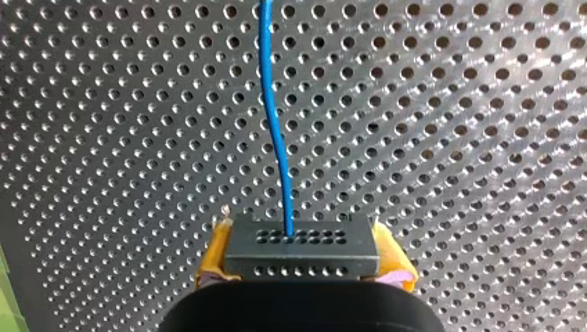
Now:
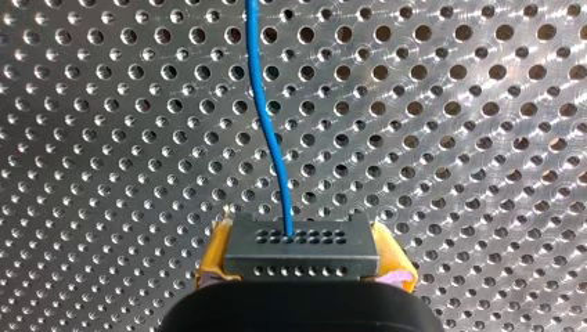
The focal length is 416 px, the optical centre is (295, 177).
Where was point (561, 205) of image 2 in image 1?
[548, 208]
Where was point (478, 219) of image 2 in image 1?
[480, 217]
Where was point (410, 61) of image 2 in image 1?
[428, 92]
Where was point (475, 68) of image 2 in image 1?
[479, 99]
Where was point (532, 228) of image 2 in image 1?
[525, 226]
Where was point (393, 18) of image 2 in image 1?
[416, 60]
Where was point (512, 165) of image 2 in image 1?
[509, 174]
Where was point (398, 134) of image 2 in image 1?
[417, 148]
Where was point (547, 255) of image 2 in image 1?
[537, 248]
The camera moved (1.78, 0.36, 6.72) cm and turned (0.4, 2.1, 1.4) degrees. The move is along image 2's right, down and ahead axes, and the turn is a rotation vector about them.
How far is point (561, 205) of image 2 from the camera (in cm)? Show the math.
Same point in image 1: (548, 208)
Lens distortion: small
With the camera's turn undone = (548, 208) rotated by (-0.4, -2.1, -1.4) degrees = (528, 204)
Shift in x = 528 - 561 = -33 px
Pixels from centre = 528 - 295 = 233 px
Depth = (focal length * move right - pixels from centre * move ahead) / shift = (416 * 1.78 - 233 * 6.72) / (-33) = (740.48 - 1565.76) / (-33) = -825.28 / (-33) = 25.0 cm
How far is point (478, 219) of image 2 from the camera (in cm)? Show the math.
Same point in image 1: (480, 217)
Lens distortion: small
With the camera's turn undone = (480, 217) rotated by (-0.4, -2.1, -1.4) degrees = (463, 215)
Shift in x = 463 - 478 = -15 px
Pixels from centre = 463 - 295 = 168 px
Depth = (focal length * move right - pixels from centre * move ahead) / shift = (416 * 1.78 - 168 * 6.72) / (-15) = (740.48 - 1128.96) / (-15) = -388.48 / (-15) = 25.9 cm
